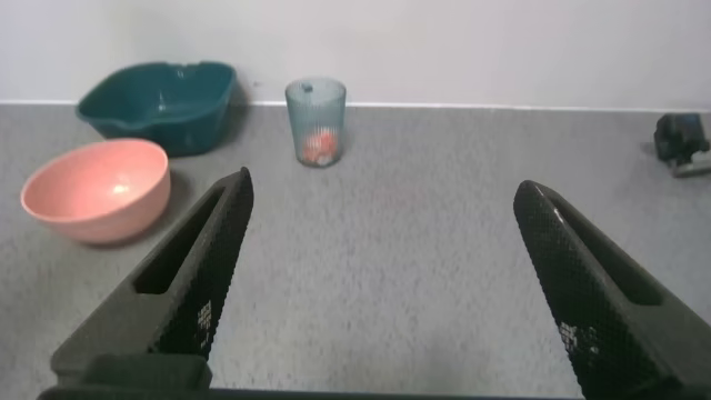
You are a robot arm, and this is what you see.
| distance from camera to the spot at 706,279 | 0.400 meters. |
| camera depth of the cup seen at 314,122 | 0.490 meters. |
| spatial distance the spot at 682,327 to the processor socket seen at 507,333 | No processor socket in view. |
